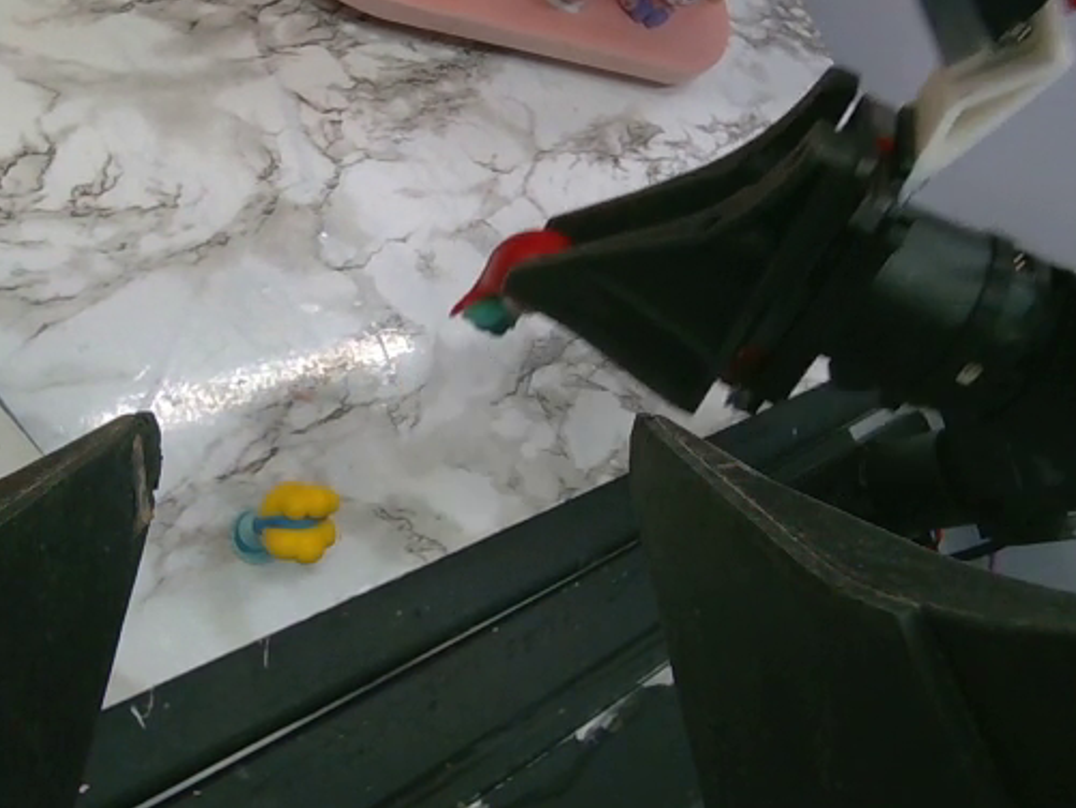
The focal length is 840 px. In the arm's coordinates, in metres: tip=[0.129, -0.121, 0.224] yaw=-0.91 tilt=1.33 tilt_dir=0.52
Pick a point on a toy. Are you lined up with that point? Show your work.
Toy: at (295, 527)
Where the gripper would land, going straight down: (118, 579)
Error right in the image: about 0.051 m
Error up in the image: about 0.017 m
Image right, in the arm's axes = (cos(yaw), sin(yaw)) = (cos(-0.91), sin(-0.91)) = (0.614, -0.790)
Image up, in the arm's axes = (-sin(yaw), cos(yaw)) = (0.790, 0.614)
Move = error right * image right + error up * image up = 0.051 * (0.614, -0.790) + 0.017 * (0.790, 0.614) = (0.045, -0.030) m
Goal = tip + move = (0.129, -0.121) + (0.045, -0.030) = (0.174, -0.151) m
Length of the move = sqrt(0.045^2 + (-0.030)^2) = 0.054 m
Lined up (within 0.02 m)? 0.054 >= 0.02, so no
